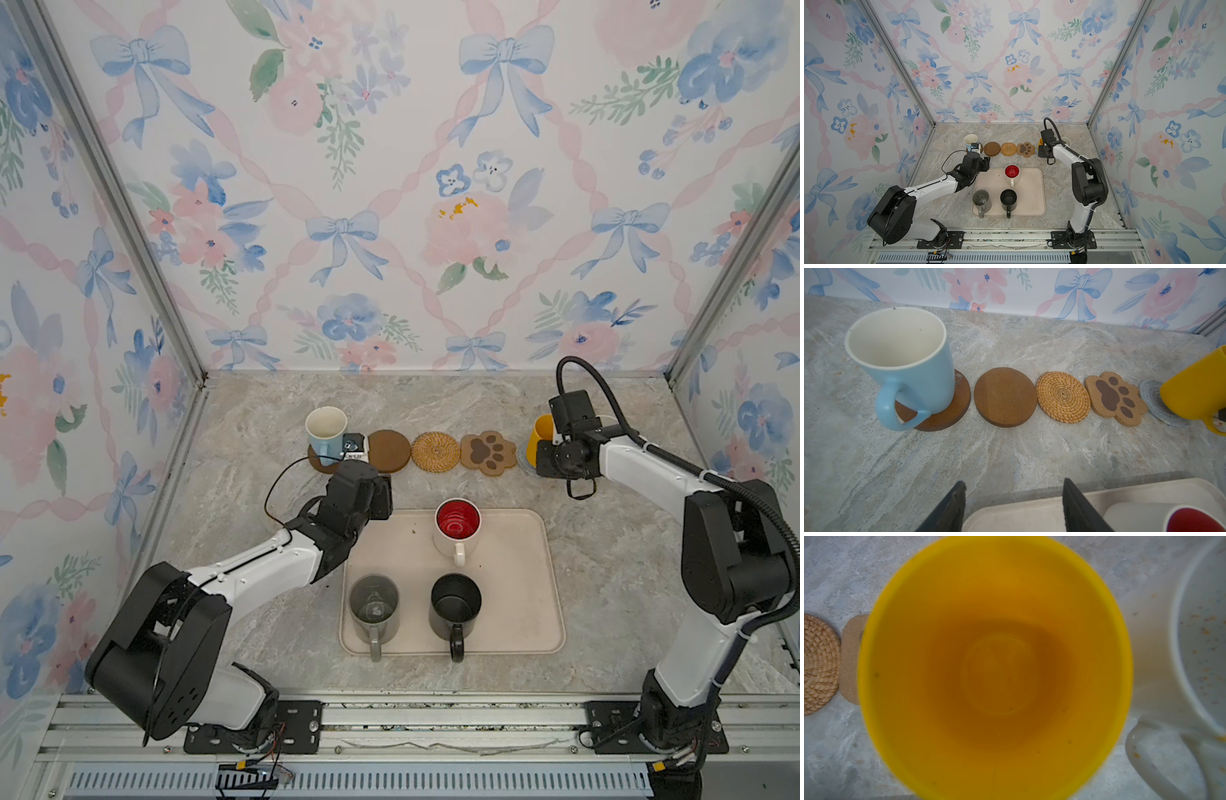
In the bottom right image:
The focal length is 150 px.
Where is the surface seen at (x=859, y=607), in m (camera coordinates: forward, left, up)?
(0.167, 0.163, 0.064)

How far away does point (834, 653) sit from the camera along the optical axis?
16.0cm

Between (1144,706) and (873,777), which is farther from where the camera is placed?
(873,777)

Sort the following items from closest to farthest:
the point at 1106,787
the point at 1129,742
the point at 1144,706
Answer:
the point at 1144,706, the point at 1129,742, the point at 1106,787

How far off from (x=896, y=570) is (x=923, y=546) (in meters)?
0.04

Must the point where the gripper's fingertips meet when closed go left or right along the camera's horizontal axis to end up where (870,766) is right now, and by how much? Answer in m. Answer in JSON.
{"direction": "left", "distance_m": 0.141}

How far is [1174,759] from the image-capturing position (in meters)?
0.15

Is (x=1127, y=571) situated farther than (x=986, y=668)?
Yes

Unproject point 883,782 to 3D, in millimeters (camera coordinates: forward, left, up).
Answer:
(157, 128, -114)

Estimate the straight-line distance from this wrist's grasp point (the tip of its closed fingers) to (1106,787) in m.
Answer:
0.14

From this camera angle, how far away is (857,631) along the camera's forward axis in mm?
159

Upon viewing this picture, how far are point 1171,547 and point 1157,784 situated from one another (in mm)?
218

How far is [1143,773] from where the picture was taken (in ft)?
0.31

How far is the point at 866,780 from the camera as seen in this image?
158mm

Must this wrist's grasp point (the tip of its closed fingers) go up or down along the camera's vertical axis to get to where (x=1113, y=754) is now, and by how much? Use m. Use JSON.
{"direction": "down", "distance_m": 0.033}

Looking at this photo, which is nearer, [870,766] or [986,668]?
[986,668]

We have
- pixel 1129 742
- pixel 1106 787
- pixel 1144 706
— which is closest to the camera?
pixel 1144 706

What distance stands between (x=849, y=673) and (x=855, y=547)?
0.14m

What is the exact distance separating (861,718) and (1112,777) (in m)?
0.27

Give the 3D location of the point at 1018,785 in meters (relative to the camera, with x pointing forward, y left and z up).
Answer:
(0.058, -0.006, -0.043)

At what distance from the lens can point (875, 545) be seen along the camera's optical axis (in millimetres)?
170

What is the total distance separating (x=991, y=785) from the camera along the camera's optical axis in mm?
62

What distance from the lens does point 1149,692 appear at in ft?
0.23

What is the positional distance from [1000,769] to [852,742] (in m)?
0.19

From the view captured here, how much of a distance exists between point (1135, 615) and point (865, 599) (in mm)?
245

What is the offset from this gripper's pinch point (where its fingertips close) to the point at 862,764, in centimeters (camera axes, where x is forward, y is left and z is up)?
(6.5, 15.2, -4.7)

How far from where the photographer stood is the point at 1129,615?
0.08 meters
